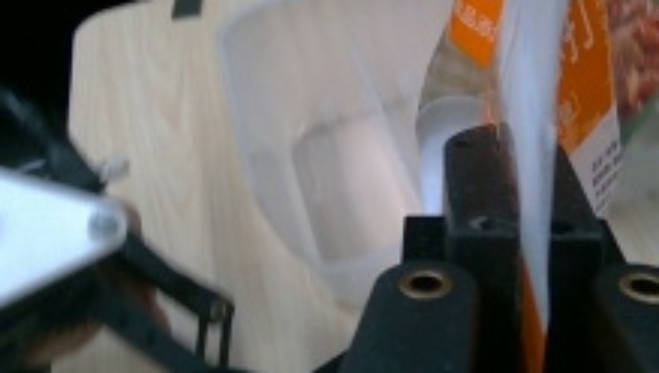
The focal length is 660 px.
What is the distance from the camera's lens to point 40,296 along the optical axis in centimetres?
19.5

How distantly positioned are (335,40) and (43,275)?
23.0 centimetres

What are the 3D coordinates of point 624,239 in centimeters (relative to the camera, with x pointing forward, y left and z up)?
(31.5, -14.9, -2.7)

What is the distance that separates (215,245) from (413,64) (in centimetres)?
15.4

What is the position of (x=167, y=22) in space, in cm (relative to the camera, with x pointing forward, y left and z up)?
(50.4, 12.0, 12.4)

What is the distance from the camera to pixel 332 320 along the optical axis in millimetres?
327

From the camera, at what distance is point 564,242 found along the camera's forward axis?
7.4 centimetres

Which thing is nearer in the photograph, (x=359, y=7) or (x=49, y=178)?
(x=49, y=178)

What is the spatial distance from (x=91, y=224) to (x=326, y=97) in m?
0.232

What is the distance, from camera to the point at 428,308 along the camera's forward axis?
6.9 cm

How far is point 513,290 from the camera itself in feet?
0.258

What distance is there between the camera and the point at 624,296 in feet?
0.222

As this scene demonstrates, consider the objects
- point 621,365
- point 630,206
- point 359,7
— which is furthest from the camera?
point 359,7

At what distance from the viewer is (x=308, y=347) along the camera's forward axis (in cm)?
32.1

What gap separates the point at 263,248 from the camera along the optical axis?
36.2cm

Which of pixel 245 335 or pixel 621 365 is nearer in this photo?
pixel 621 365

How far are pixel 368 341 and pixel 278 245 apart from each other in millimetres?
298
